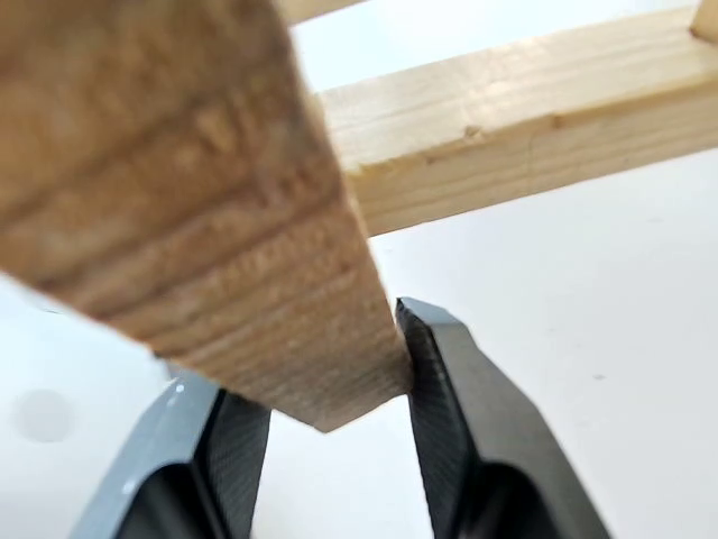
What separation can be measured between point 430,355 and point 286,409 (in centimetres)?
3.2

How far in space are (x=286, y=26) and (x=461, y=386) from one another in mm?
57

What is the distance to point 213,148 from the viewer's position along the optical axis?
0.035m

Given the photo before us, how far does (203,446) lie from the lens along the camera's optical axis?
0.184 feet

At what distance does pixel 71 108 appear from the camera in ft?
0.096

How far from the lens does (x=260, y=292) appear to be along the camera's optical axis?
0.050 metres

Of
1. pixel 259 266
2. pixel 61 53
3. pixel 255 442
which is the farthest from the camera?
pixel 255 442

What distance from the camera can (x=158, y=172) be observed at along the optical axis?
3.6 cm

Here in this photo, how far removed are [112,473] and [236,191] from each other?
0.049m

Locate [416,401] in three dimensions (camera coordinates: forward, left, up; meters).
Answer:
(0.077, -0.015, -0.025)

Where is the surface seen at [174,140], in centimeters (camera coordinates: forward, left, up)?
(3.4, 1.7, 1.5)

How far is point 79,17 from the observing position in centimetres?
2.6

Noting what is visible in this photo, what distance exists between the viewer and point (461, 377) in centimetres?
6.2

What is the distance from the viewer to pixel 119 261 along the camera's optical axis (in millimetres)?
41

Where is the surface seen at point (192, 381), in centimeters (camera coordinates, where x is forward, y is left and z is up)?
(6.3, 2.9, -1.7)

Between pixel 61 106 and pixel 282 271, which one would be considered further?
pixel 282 271

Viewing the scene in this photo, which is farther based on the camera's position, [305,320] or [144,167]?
[305,320]

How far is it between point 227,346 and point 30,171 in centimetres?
3.3

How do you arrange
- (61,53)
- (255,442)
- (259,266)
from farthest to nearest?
(255,442)
(259,266)
(61,53)

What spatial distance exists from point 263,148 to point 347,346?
0.038m

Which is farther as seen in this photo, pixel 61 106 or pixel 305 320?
pixel 305 320

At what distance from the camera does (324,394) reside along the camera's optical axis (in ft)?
0.237

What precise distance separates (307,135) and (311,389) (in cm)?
4.9
